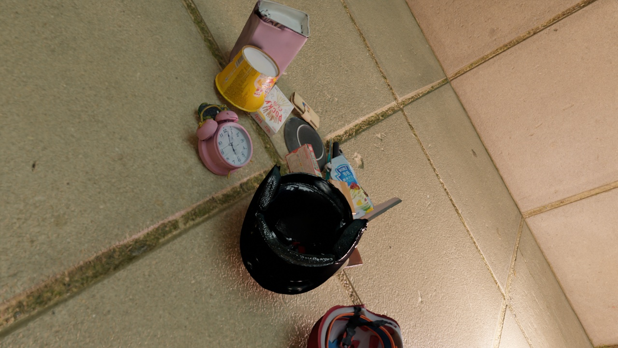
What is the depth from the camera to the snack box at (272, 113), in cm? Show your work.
Edge pixels: (286, 97), (260, 127)
Actual size parallel to the image plane ≈ 10.8 cm
Size in pixels = √((286 − 260)² + (127 − 97)²) = 40 px
Focal length ≈ 440 px
Depth = focal length × actual size / size in pixels = 440 × 10.8 / 40 = 118.8 cm
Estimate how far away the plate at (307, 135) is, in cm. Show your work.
Edge pixels: (283, 129), (326, 155)
Actual size parallel to the image plane ≈ 14.5 cm
Size in pixels = √((326 − 283)² + (155 − 129)²) = 50 px
Depth = focal length × actual size / size in pixels = 440 × 14.5 / 50 = 127.6 cm
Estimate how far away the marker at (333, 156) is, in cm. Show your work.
Edge pixels: (335, 141), (335, 173)
Actual size parallel to the image plane ≈ 9.6 cm
Size in pixels = 173 − 141 = 32 px
Depth = focal length × actual size / size in pixels = 440 × 9.6 / 32 = 132.0 cm
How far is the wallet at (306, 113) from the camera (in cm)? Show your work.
Edge pixels: (291, 96), (319, 127)
Actual size parallel to the image plane ≈ 12.5 cm
Size in pixels = √((319 − 291)² + (127 − 96)²) = 42 px
Depth = focal length × actual size / size in pixels = 440 × 12.5 / 42 = 131.0 cm
